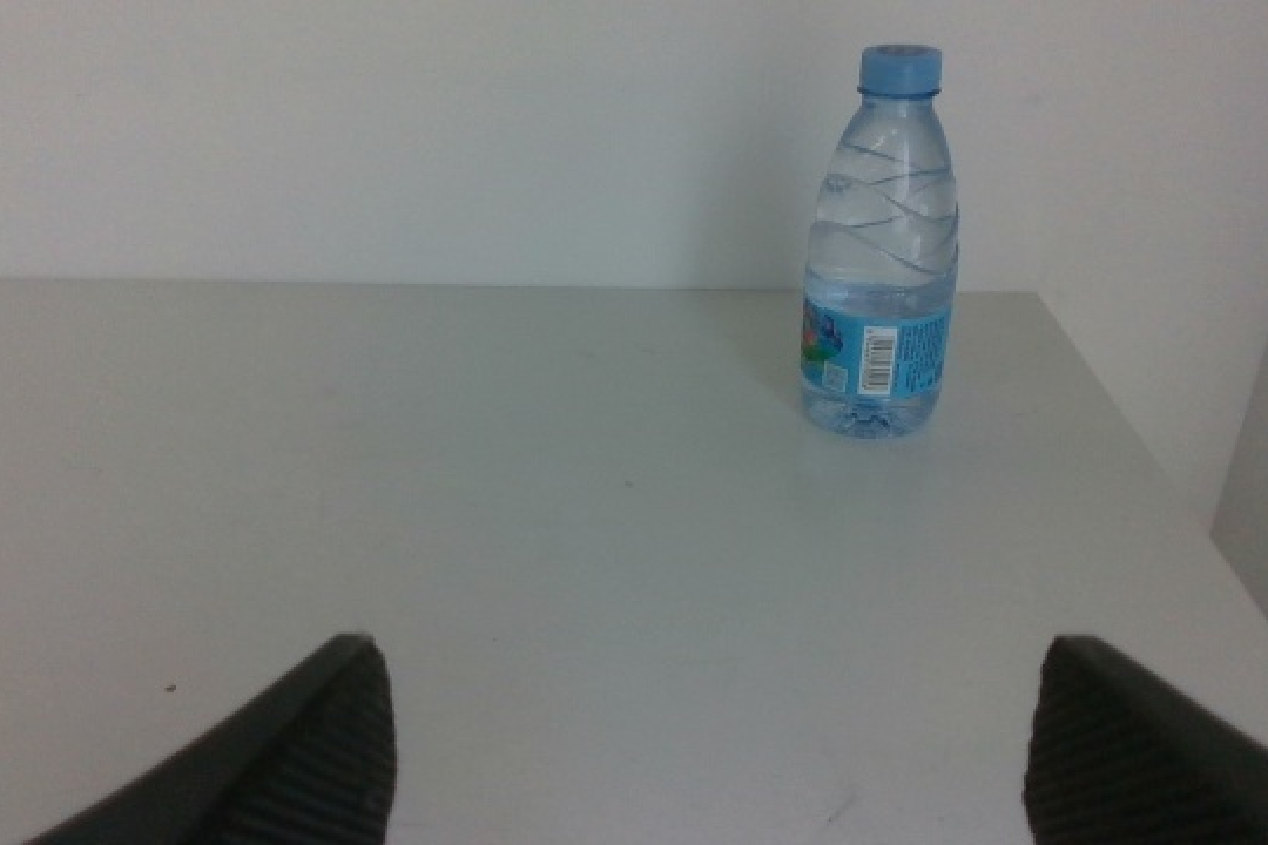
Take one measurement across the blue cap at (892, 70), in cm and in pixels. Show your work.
Physical span: about 3.1 cm
Edges: (860, 70), (940, 70)
Span in pixels = 940 - 860 = 80 px
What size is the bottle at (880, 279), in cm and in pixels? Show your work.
Physical span: about 16.6 cm
Edges: (860, 435), (910, 46)
Span in pixels = sqrt((910 - 860)^2 + (435 - 46)^2) = 392 px
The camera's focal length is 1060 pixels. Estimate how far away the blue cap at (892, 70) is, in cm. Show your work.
Depth = focal length * physical span / span in pixels = 1060 * 3.1 / 80 = 41.1 cm
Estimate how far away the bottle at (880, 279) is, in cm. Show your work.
Depth = focal length * physical span / span in pixels = 1060 * 16.6 / 392 = 44.9 cm
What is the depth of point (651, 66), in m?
0.584
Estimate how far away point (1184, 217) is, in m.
0.624
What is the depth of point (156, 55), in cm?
58.3
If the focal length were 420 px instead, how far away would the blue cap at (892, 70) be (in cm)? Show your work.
Depth = focal length * physical span / span in pixels = 420 * 3.1 / 80 = 16.3 cm
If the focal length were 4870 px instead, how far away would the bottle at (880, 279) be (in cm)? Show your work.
Depth = focal length * physical span / span in pixels = 4870 * 16.6 / 392 = 206.2 cm
